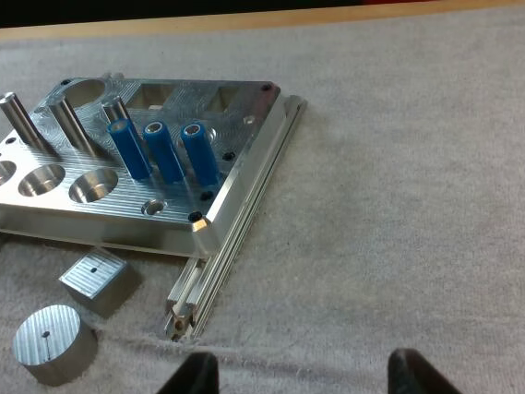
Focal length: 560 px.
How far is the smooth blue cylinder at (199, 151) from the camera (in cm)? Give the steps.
True span ≈ 4.9 cm
Opposite edges: (190, 125), (211, 185)
Apparent span = √((211 − 190)² + (185 − 125)²) = 64 px
Depth = focal length × true span ÷ apparent span = 560 × 4.9 ÷ 64 = 42.9 cm
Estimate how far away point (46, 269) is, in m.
0.480
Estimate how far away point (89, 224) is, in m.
0.439
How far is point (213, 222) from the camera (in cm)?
40.6
